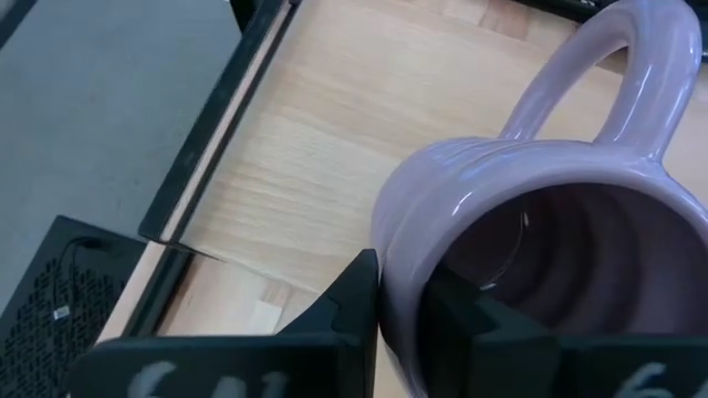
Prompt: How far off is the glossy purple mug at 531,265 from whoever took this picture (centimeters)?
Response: roughly 14.6 cm

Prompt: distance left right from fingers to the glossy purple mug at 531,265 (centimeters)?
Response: right 6.1 cm

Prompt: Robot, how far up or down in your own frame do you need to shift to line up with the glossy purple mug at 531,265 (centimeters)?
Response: down 1.9 cm

